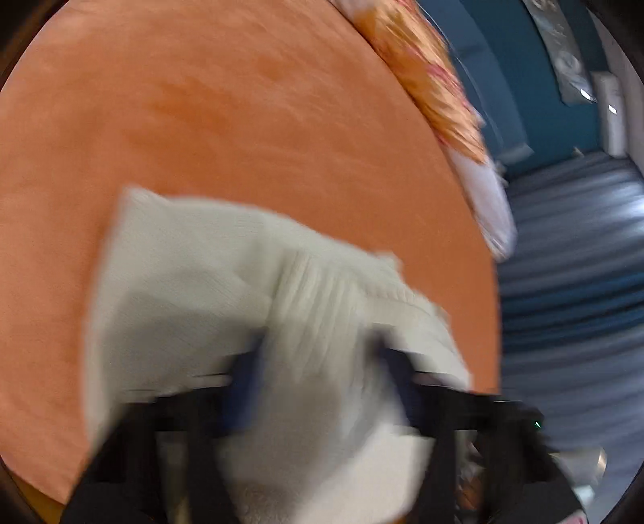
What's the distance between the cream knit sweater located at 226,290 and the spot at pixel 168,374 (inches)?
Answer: Approximately 2.1 inches.
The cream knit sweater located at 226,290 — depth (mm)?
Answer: The cream knit sweater located at 226,290 sits about 123 millimetres away.
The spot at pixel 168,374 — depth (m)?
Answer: 0.092 metres from the camera.
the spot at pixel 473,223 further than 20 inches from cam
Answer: yes
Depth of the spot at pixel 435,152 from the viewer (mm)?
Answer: 665 millimetres or so.
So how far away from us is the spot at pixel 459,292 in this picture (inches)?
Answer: About 19.2 inches.
